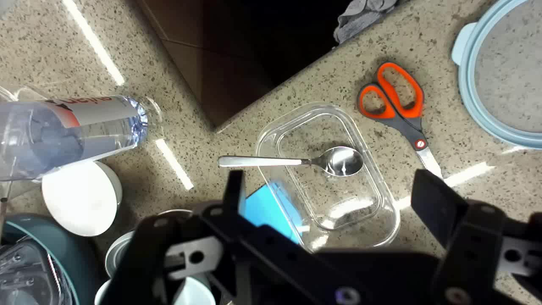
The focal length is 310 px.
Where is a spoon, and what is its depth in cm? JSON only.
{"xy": [339, 160], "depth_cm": 40.1}
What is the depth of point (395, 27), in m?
0.36
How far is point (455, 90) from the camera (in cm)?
36.3
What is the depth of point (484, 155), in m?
0.38
